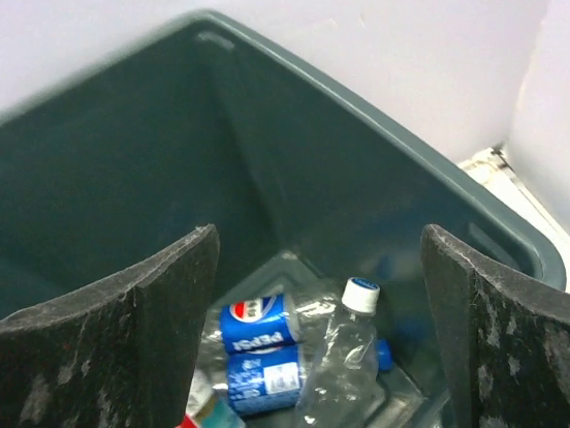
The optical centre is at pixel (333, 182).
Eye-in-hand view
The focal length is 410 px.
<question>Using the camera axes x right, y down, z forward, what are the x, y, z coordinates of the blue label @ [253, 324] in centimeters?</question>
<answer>(-8.2, 14.4, 41.3)</answer>
